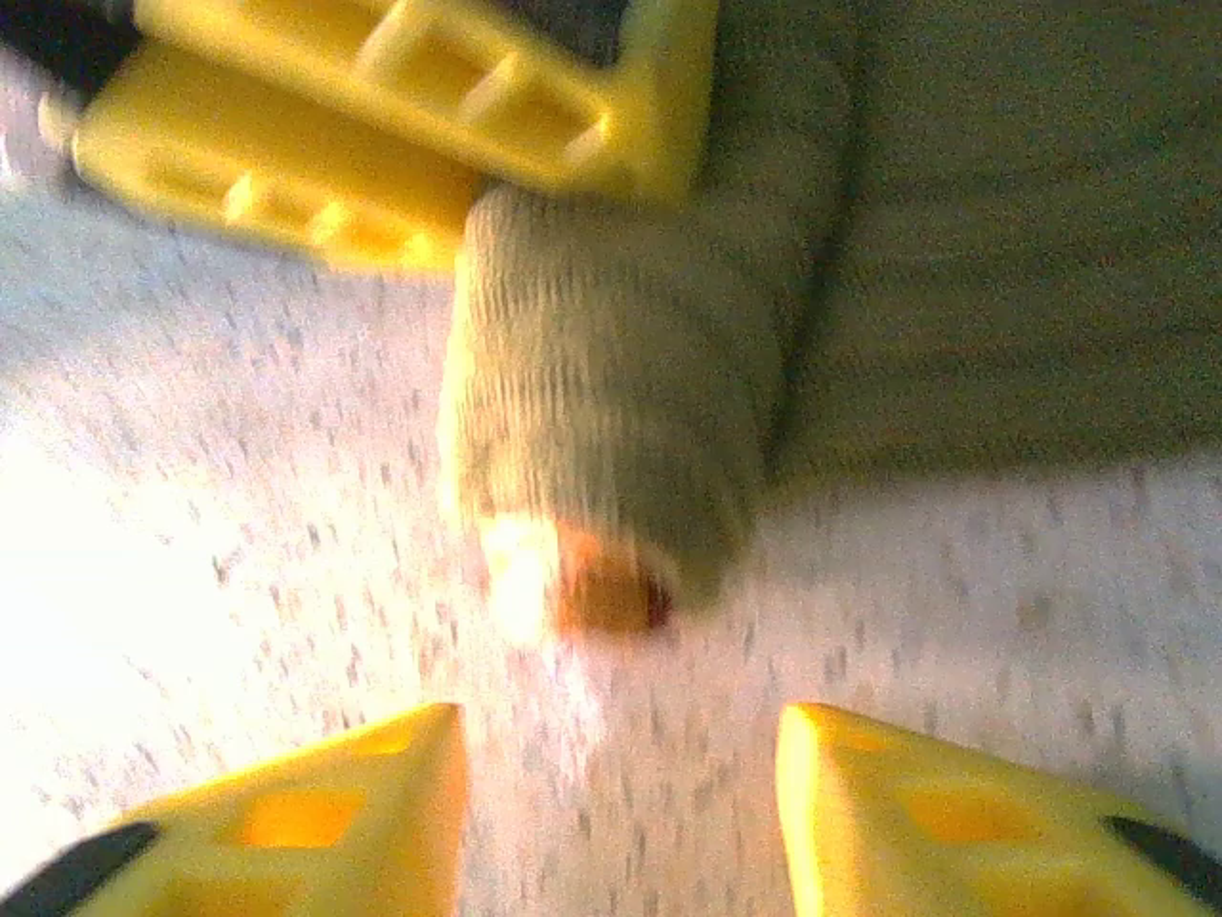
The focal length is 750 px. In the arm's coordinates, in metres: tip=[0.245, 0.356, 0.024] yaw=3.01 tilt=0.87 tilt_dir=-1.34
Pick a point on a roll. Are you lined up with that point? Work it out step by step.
Roll: at (611, 383)
Where the gripper would land if lowered vertically: (664, 741)
Error right in the picture ≈ 0.009 m, ignoring height (the point only appears left of the landing spot because of the viewpoint)
Error up in the picture ≈ 0.039 m
Picture right, in the arm's axes = (cos(yaw), sin(yaw)) = (cos(3.01), sin(3.01)) = (-0.991, 0.131)
Picture up, in the arm's axes = (-sin(yaw), cos(yaw)) = (-0.131, -0.991)
Move = error right × picture right + error up × picture up = 0.009 × (-0.991, 0.131) + 0.039 × (-0.131, -0.991) = (-0.014, -0.037) m
New position = tip + move = (0.245, 0.356) + (-0.014, -0.037) = (0.231, 0.319) m
Distance to move = √((-0.014)² + (-0.037)²) = 0.040 m
Lined up (within 0.02 m)? 0.040 ≥ 0.02, so no
